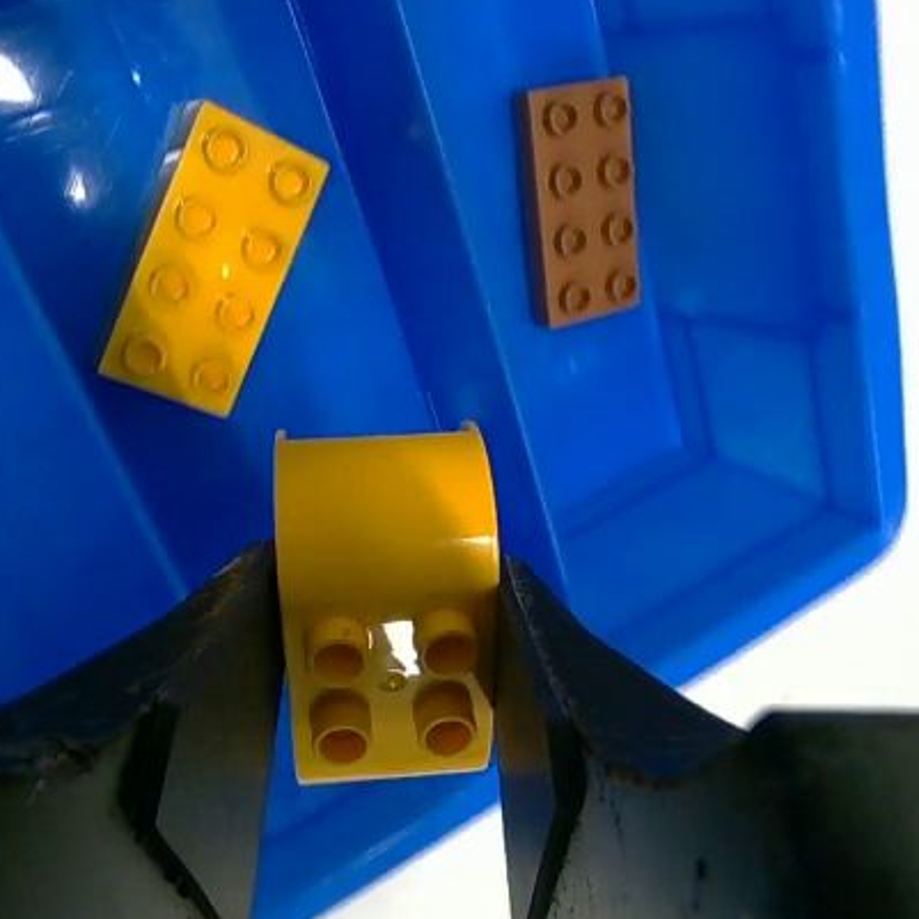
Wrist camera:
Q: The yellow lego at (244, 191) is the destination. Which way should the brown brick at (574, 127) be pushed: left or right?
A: Left.
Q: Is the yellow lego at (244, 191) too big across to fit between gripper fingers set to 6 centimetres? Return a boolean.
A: False
